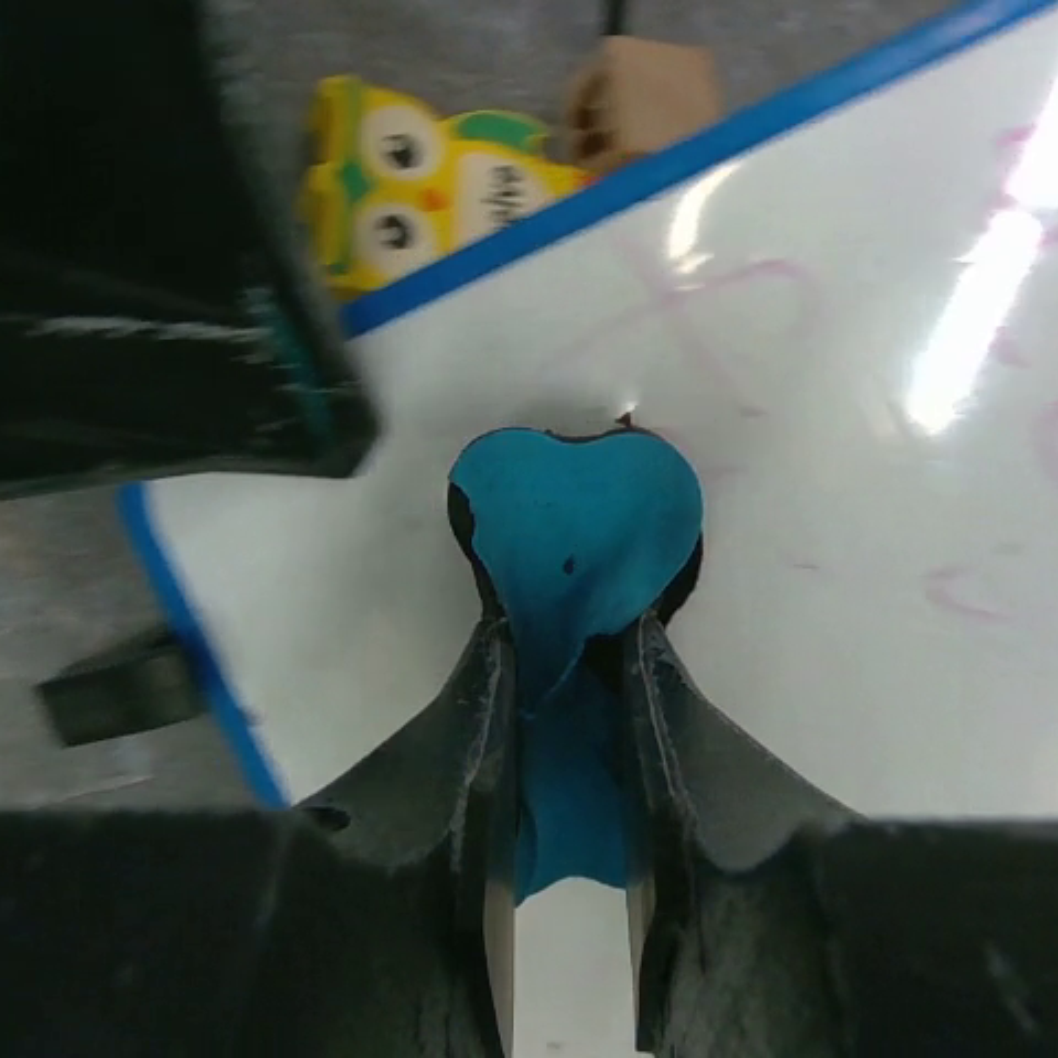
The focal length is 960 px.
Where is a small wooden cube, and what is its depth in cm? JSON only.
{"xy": [646, 89], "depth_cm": 23.0}
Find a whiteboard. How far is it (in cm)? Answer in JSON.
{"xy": [1034, 307], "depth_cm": 13.6}
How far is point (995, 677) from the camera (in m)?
0.147
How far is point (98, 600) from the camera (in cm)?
19.1
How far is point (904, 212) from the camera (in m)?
0.136
